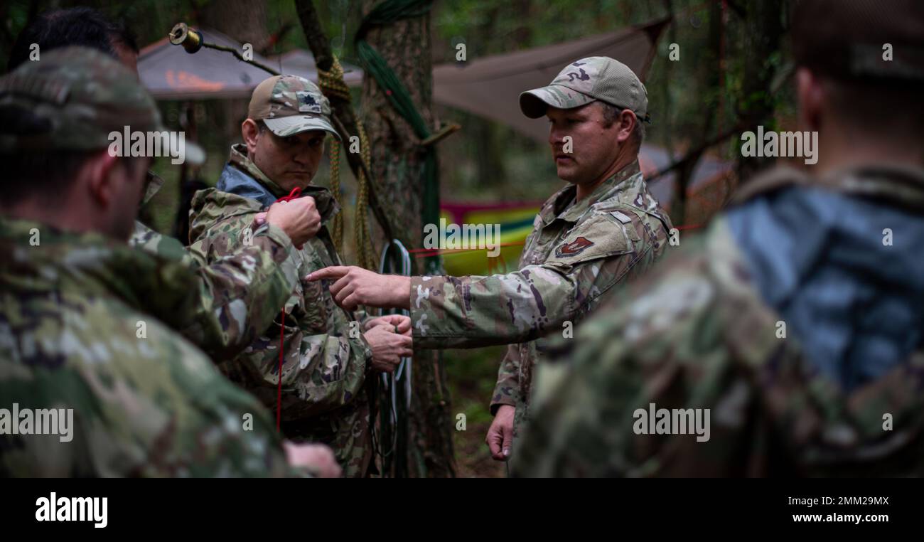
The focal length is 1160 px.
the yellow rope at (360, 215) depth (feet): 9.6
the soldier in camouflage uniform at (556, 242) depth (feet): 8.4
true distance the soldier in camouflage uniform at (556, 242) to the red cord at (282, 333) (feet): 2.1
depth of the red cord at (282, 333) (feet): 7.8
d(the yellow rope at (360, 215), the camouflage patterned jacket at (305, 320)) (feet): 1.5
